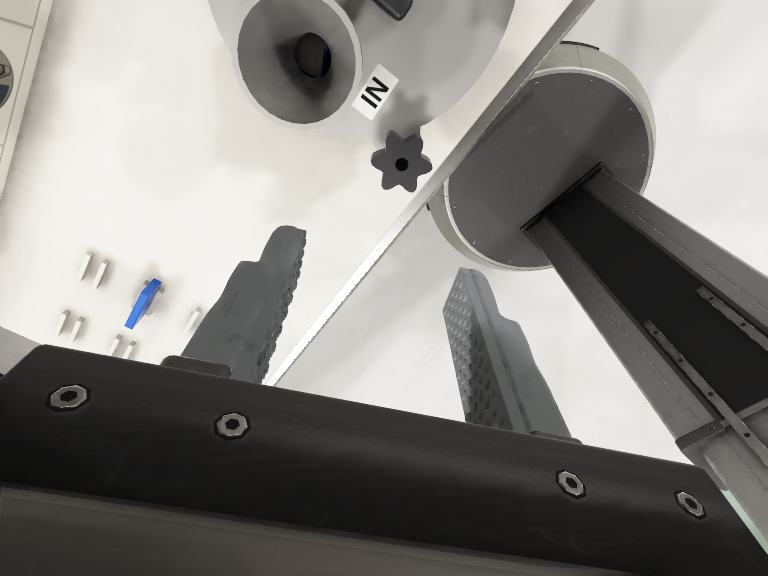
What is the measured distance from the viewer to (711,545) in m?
0.06

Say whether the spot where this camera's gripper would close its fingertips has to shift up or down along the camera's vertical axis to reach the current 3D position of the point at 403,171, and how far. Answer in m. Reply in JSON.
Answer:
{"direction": "up", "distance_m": 0.069}

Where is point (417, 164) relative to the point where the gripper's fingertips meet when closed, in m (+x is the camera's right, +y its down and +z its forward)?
(0.023, -0.073, 0.115)

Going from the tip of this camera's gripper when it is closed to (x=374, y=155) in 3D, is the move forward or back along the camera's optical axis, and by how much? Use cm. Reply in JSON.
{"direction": "forward", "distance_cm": 11.5}

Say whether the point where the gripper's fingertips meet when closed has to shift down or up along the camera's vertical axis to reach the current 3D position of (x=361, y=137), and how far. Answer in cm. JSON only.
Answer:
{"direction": "up", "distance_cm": 9.6}

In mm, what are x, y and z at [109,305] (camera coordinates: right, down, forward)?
(-286, 18, 438)

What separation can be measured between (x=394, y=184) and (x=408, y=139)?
2.9cm

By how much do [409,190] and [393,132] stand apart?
37 millimetres

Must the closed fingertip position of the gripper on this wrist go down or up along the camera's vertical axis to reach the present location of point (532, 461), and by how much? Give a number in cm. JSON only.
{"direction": "down", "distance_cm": 3.3}

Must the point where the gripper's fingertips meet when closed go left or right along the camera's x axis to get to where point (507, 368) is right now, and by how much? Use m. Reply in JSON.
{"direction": "right", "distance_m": 0.033}

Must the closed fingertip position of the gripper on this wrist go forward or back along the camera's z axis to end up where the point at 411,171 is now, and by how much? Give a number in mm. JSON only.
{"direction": "forward", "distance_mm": 117}

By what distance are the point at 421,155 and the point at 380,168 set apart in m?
0.03

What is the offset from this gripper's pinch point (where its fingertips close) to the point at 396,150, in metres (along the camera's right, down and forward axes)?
(0.010, -0.080, 0.110)

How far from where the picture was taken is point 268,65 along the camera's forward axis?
0.753 feet

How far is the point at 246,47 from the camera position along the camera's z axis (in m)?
0.21

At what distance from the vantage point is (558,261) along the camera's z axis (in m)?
0.87

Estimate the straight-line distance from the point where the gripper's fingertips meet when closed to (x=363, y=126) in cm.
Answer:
16.3

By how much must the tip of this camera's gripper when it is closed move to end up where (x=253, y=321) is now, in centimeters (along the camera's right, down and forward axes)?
(-2.8, 1.3, -5.7)

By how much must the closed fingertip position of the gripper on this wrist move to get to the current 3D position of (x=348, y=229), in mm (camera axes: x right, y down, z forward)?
(-31, -49, 240)

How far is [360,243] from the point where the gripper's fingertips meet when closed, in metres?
0.25
